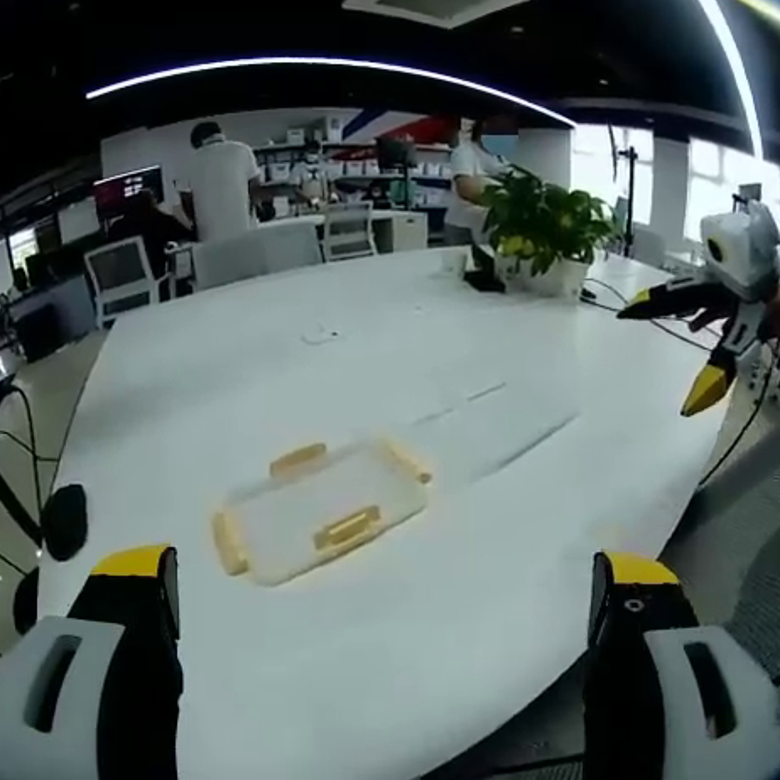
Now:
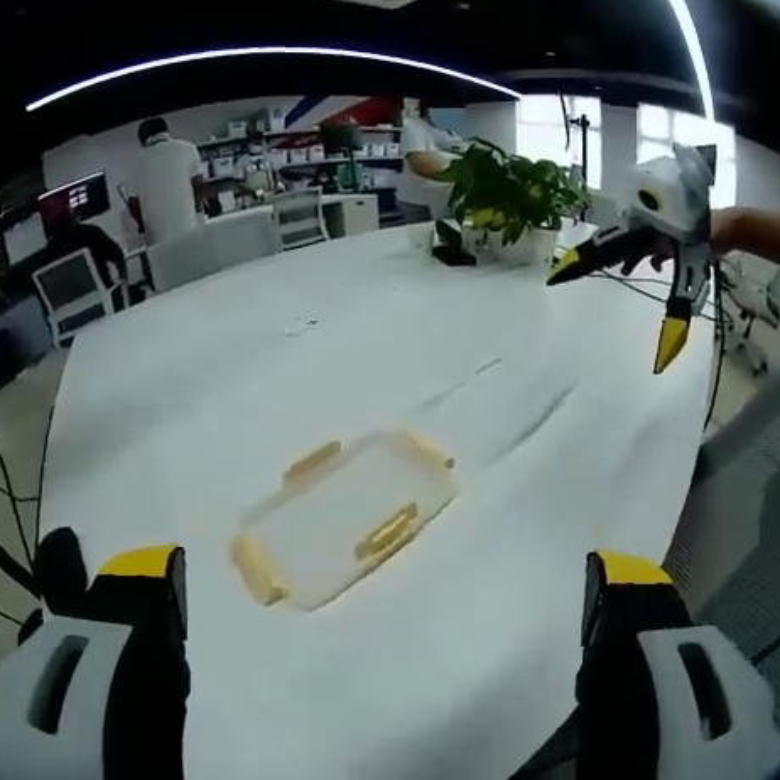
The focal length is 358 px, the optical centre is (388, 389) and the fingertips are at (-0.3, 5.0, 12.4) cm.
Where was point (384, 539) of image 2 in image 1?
[342, 533]
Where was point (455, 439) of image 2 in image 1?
[439, 456]
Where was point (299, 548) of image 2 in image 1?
[270, 531]
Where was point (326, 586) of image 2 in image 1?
[284, 567]
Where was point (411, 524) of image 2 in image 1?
[373, 524]
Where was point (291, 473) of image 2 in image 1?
[276, 465]
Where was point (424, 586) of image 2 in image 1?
[373, 582]
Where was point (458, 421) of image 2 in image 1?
[448, 439]
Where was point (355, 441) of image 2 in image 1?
[343, 447]
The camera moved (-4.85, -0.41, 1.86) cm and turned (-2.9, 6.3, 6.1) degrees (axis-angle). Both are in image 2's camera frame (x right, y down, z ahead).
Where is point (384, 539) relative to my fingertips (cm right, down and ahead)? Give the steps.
Match in image 1: (342, 533)
Lens distortion: small
Corrected for the turn = (342, 533) rotated by (2.9, -6.3, -6.1) degrees = (317, 521)
Disparity in x = 317 - 384 = -67 px
Pixels from centre = 317 - 388 = -71 px
Depth = (focal length · move right - pixels from centre · move ahead) / disparity = (358 · (-4.85) - (-71) · 1.86) / (-67) = (-1736.3 - (-132.06)) / (-67) = -1604.24 / (-67) = 23.9 cm
Right of the camera ≈ -0.3 cm
Down from the camera ≈ 10.7 cm
Offset = (right, down, depth) - fingertips = (-0.3, 10.7, 23.9) - (-0.3, 5.0, 12.4) = (0.0, 5.7, 11.5) cm
Is that point where the fingertips would close? no
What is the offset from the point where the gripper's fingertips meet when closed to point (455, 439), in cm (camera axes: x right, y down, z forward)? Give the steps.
Match in image 1: (439, 456)
Lens distortion: small
Corrected for the turn = (439, 456) rotated by (2.9, -6.3, -6.1) degrees = (405, 433)
Disparity in x = 405 - 455 = -50 px
Pixels from centre = 405 - 388 = 17 px
Depth = (focal length · move right - pixels from centre · move ahead) / disparity = (358 · (-4.85) - 17 · 1.86) / (-50) = (-1736.3 - 31.62) / (-50) = -1767.92 / (-50) = 35.4 cm
Right of the camera ≈ 6.7 cm
Down from the camera ≈ 5.1 cm
Offset = (right, down, depth) - fingertips = (6.7, 5.1, 35.4) - (-0.3, 5.0, 12.4) = (7.0, 0.1, 23.0) cm
Is that point where the fingertips would close? no
